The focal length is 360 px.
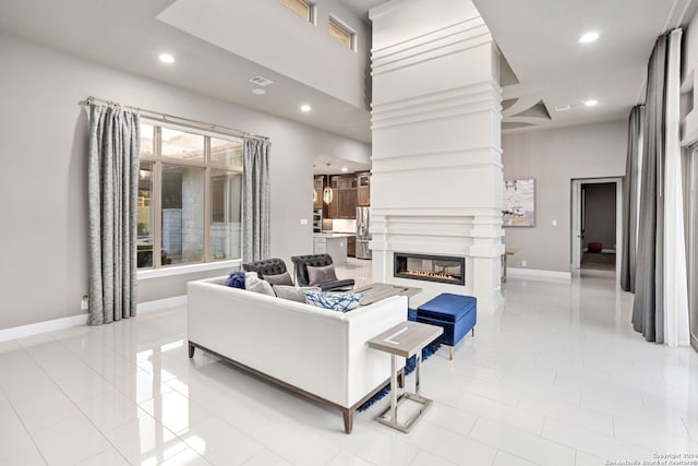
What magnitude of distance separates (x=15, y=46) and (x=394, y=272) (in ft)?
18.6

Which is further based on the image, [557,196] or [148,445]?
[557,196]

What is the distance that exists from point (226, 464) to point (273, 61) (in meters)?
4.52

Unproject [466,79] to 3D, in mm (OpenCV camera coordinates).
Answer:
(1674, -2196, 5129)

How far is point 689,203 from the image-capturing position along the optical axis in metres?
3.90

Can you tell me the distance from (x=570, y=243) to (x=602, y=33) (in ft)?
17.2

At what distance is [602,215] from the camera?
1291 centimetres

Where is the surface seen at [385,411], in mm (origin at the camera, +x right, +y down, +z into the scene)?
(260, 1270, 2551)

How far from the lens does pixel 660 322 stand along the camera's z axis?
392cm

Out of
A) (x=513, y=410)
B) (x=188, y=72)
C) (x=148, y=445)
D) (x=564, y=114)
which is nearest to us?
(x=148, y=445)

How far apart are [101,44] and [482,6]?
4.17m

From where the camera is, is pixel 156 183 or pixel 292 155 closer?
pixel 156 183

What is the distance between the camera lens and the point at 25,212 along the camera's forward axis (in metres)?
4.08

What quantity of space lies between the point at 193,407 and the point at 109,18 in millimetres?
3765

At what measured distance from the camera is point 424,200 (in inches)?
221

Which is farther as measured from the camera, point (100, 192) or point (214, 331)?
point (100, 192)

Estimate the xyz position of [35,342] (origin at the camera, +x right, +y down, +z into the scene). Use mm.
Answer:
(-3417, 1189, 3914)

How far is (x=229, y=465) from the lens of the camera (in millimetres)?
2002

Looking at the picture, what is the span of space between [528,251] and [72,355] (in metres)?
8.55

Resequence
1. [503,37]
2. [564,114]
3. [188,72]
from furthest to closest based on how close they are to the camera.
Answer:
[564,114] > [188,72] > [503,37]

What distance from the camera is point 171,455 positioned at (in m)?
2.08

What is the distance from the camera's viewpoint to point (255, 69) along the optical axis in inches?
187

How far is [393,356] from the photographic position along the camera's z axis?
2379mm
